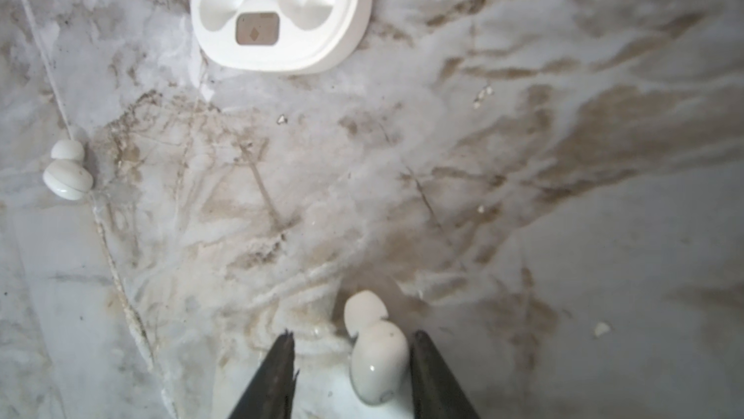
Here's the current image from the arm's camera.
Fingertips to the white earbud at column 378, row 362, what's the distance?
0.009 metres
